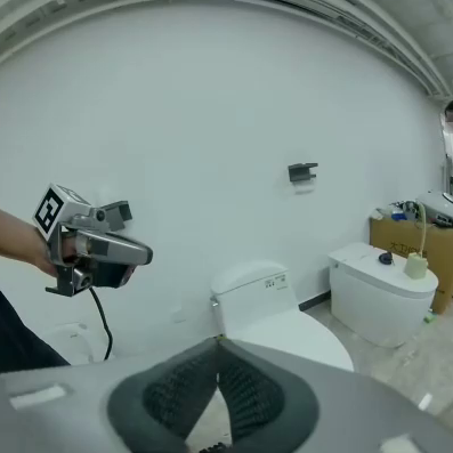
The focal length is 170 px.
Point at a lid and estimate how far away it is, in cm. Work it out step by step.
Pixel: (244, 273)
Opposite edges: (211, 285), (276, 263)
Apparent size = sqrt((276 - 211)^2 + (285 - 263)^2) = 69 px
Real size: about 33.1 cm
Distance = focal length * real size / apparent size = 170 * 33.1 / 69 = 81.6 cm
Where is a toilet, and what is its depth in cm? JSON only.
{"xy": [255, 300], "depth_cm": 79.1}
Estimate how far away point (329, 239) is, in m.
1.209
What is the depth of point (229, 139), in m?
0.876
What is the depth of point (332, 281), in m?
1.099
